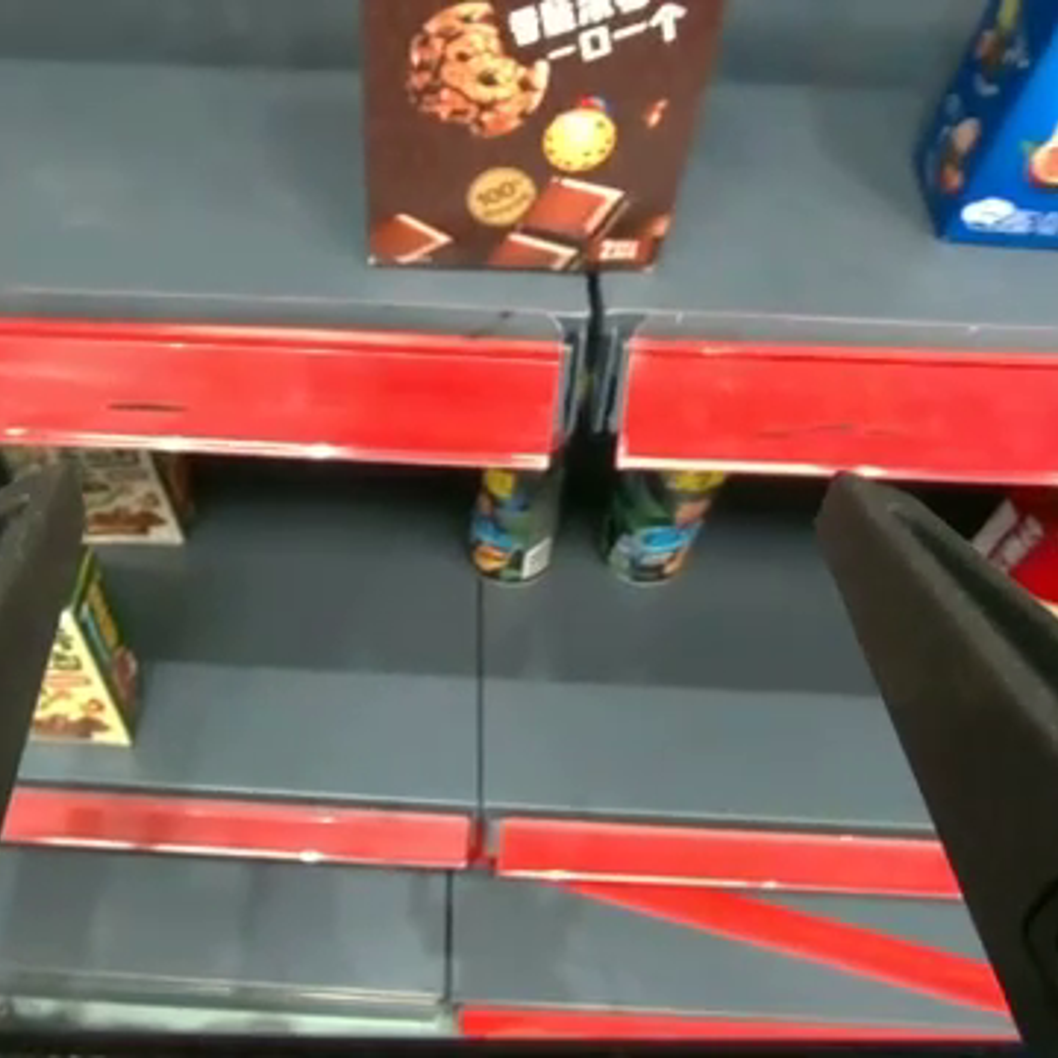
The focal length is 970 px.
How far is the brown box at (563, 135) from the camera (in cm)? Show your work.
True span ≈ 8.7 cm
Edge pixels: (365, 135), (689, 135)
Span in the image = 689 − 365 = 324 px
Distance from the camera = focal length × true span ÷ span in the image = 970 × 8.7 ÷ 324 = 26.0 cm
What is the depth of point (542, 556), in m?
0.687
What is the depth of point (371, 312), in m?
0.284
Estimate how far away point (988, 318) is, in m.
0.281
